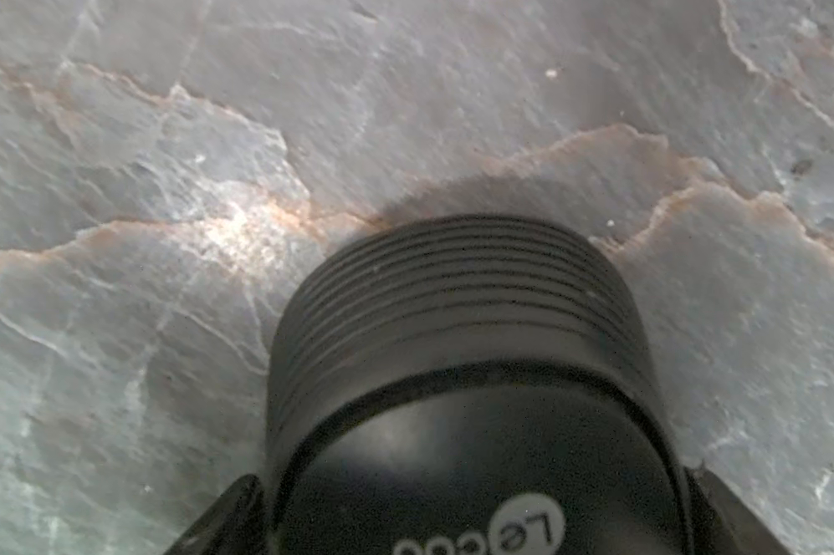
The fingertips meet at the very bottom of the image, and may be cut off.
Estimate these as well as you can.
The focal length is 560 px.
For alignment with the black mouse seen at <477, 481>, how much vertical motion in the tool frame does the gripper need, in m?
Target offset 0.031m up.
